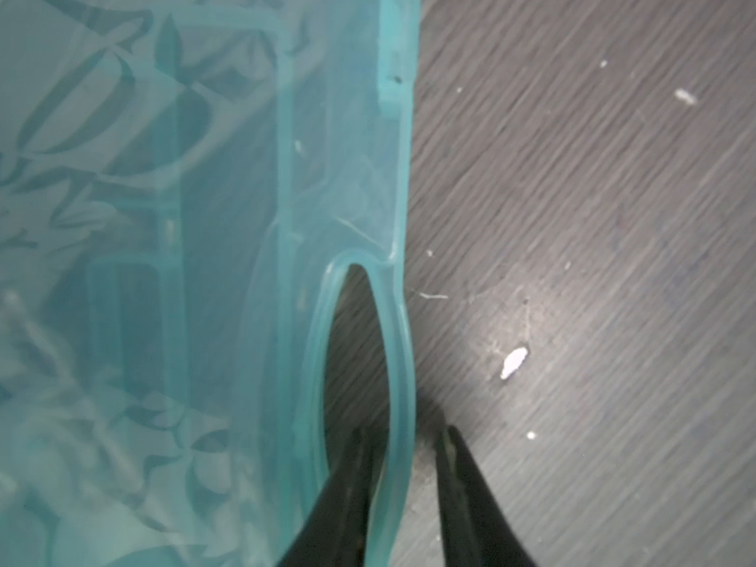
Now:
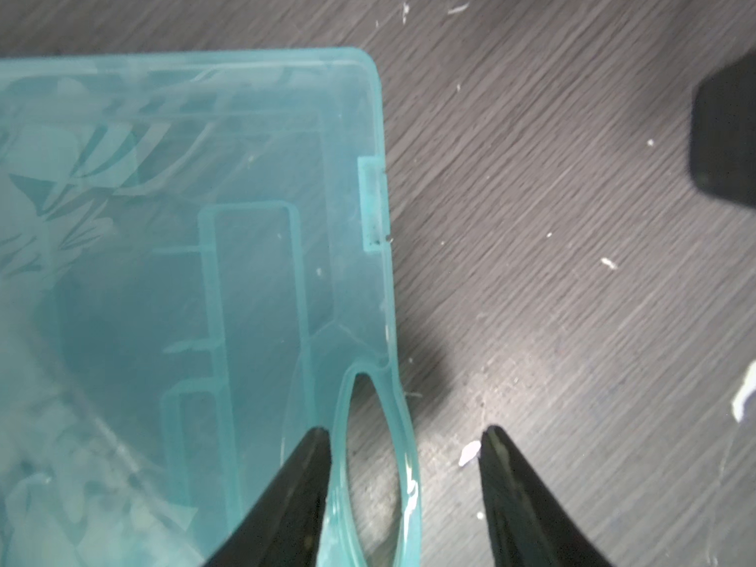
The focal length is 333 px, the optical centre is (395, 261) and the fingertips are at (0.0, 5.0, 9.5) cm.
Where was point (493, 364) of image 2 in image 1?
[537, 248]
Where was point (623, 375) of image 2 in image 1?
[706, 247]
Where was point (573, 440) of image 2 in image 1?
[643, 335]
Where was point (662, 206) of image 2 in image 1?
out of view
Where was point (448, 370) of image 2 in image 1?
[480, 262]
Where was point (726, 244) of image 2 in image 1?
out of view
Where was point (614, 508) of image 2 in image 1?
[695, 412]
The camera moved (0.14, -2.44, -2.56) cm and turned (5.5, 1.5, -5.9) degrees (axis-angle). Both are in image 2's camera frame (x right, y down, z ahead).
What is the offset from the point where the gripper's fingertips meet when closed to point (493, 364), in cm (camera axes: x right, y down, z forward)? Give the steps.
In image 1: (537, 248)
Lens distortion: small, but non-square pixels can throw off triangulation
Depth: about 11.6 cm
Right of the camera: about 3.4 cm
Down from the camera: about 3.3 cm
Offset = (right, down, depth) - fingertips = (3.4, 3.3, 11.6) - (0.0, 5.0, 9.5) = (3.4, -1.7, 2.1) cm
Between the fingers? no
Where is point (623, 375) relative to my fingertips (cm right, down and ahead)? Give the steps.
In image 1: (706, 247)
Lens distortion: small
Corrected for the turn = (706, 247) rotated by (-5.5, -1.5, 5.9) degrees = (690, 310)
Disparity in x = 690 - 623 = 67 px
Pixels from centre = 690 - 395 = 295 px
Depth = (focal length * move right - pixels from centre * move ahead) / disparity = (333 * 0.14 - 295 * (-2.56)) / 67 = (46.62 - (-755.2)) / 67 = 801.82 / 67 = 12.0 cm
Right of the camera: about 8.2 cm
Down from the camera: about 3.9 cm
Offset = (right, down, depth) - fingertips = (8.2, 3.9, 12.0) - (0.0, 5.0, 9.5) = (8.2, -1.1, 2.5) cm
Between the fingers? no
